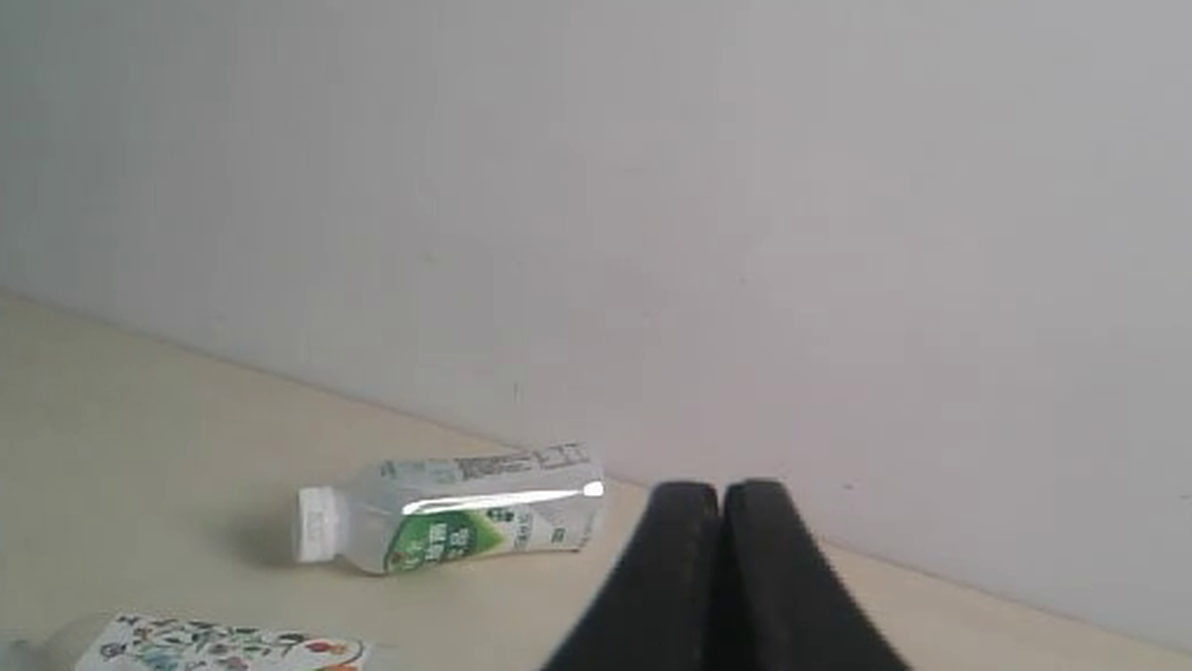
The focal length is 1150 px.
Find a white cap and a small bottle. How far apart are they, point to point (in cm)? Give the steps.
White cap: pixel (321, 506), depth ~ 63.3 cm
Small bottle: pixel (407, 513), depth ~ 63.7 cm
Difference across the image ~ 4.6 cm
Depth difference = 63.7 - 63.3 = 0.4 cm
Straight-line distance = sqrt(difference across the image**2 + depth difference**2) = sqrt(4.6**2 + 0.4**2) = 4.6 cm
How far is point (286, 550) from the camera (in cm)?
66.7
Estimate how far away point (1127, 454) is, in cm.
68.4
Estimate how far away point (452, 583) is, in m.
0.658
